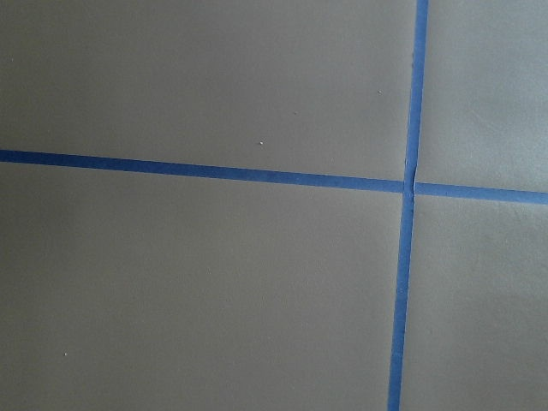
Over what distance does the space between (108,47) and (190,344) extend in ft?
0.83

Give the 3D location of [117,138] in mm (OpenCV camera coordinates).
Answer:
(-128, -61, 332)

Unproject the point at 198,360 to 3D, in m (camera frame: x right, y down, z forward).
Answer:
(-0.062, 0.121, 0.331)

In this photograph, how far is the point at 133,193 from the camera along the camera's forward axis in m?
0.33

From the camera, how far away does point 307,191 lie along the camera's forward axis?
33.7cm

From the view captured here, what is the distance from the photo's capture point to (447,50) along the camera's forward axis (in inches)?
13.51

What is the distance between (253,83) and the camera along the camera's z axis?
13.27 inches

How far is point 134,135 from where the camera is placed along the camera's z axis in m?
0.33

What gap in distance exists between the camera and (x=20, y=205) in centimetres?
32.8

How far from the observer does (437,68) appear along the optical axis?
0.34m

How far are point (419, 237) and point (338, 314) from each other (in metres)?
0.09

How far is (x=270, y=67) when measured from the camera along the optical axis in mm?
338

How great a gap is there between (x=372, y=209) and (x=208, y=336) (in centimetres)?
17.3

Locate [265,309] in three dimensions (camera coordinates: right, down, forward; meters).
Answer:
(-0.007, 0.080, 0.334)

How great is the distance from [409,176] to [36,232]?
311 millimetres

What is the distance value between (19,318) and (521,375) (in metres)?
0.42

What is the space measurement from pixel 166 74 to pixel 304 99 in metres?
0.12

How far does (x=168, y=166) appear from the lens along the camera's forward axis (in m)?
0.33
